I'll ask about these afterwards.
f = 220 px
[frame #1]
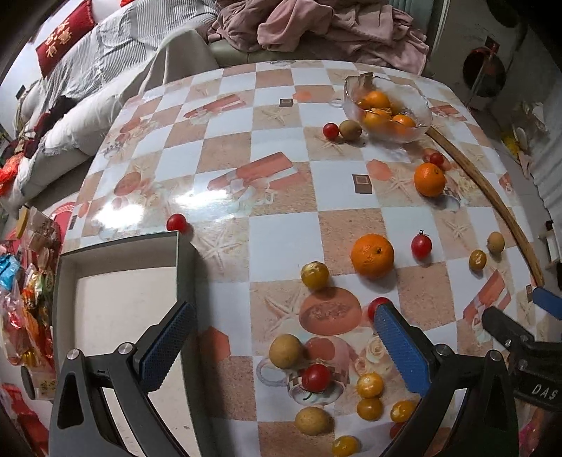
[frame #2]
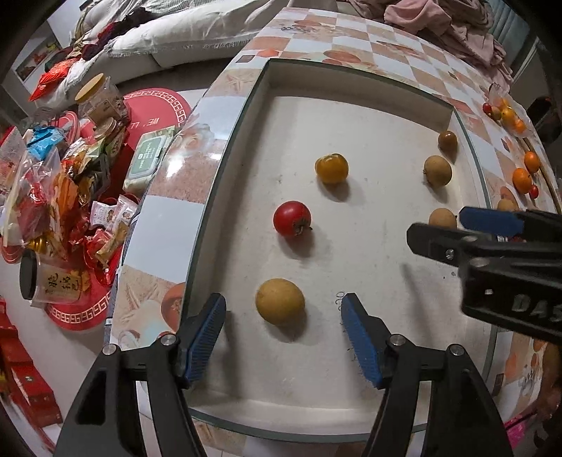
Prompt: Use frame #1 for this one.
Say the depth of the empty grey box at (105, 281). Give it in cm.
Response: roughly 18.5 centimetres

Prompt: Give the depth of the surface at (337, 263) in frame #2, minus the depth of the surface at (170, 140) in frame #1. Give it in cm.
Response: -12.7 centimetres

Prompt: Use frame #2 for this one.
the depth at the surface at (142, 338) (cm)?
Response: roughly 12.5 centimetres

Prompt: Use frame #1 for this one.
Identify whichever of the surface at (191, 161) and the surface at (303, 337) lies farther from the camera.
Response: the surface at (191, 161)

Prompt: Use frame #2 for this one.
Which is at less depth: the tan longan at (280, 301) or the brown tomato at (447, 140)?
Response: the tan longan

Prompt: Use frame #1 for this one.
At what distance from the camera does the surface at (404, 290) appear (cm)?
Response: roughly 17.1 centimetres

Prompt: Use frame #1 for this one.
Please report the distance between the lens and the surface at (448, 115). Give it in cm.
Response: roughly 26.9 centimetres

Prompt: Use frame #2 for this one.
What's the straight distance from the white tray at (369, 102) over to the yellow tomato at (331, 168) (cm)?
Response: roughly 12.4 centimetres

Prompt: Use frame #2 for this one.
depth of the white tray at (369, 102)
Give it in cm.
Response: roughly 18.2 centimetres

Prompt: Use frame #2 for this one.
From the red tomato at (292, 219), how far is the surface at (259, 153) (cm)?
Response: roughly 7.3 centimetres

